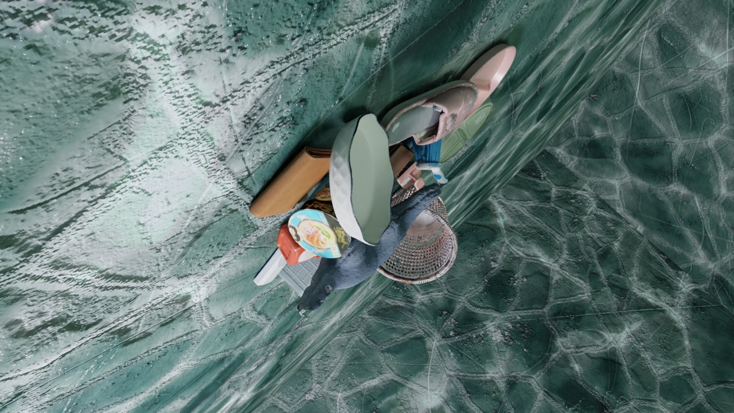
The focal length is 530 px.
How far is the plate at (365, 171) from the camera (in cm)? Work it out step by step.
Edge pixels: (364, 114), (364, 243)
Physical size across the line of sight ≈ 20.5 cm
Size in the image = 243 - 114 = 129 px
Depth = focal length · physical size / size in the image = 530 · 20.5 / 129 = 84.2 cm
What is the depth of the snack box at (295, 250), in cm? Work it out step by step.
Edge pixels: (282, 225), (313, 258)
Physical size across the line of sight ≈ 8.4 cm
Size in the image = √((313 - 282)² + (258 - 225)²) = 45 px
Depth = focal length · physical size / size in the image = 530 · 8.4 / 45 = 98.9 cm
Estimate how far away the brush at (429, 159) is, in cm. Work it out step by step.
Edge pixels: (435, 141), (442, 184)
Physical size across the line of sight ≈ 9.9 cm
Size in the image = √((442 - 435)² + (184 - 141)²) = 44 px
Depth = focal length · physical size / size in the image = 530 · 9.9 / 44 = 119.2 cm
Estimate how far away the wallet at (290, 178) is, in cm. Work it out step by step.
Edge pixels: (326, 149), (260, 217)
Physical size across the line of sight ≈ 14.5 cm
Size in the image = √((326 - 260)² + (217 - 149)²) = 95 px
Depth = focal length · physical size / size in the image = 530 · 14.5 / 95 = 80.9 cm
